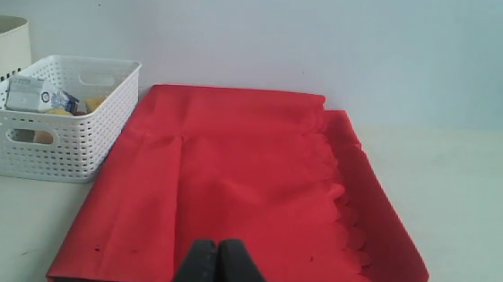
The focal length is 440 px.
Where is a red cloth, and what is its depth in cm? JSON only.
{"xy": [234, 184], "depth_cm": 49.5}
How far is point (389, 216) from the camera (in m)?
0.420
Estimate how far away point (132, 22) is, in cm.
64.5
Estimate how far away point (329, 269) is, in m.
0.385
